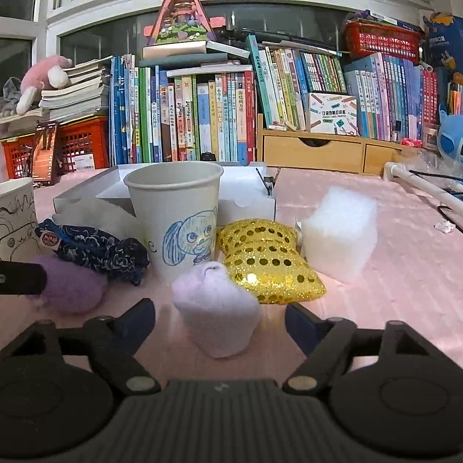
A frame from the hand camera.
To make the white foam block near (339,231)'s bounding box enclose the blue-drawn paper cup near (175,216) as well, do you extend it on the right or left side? Left
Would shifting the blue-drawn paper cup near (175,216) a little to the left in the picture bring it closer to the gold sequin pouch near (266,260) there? No
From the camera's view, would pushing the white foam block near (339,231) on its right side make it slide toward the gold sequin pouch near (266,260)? Yes
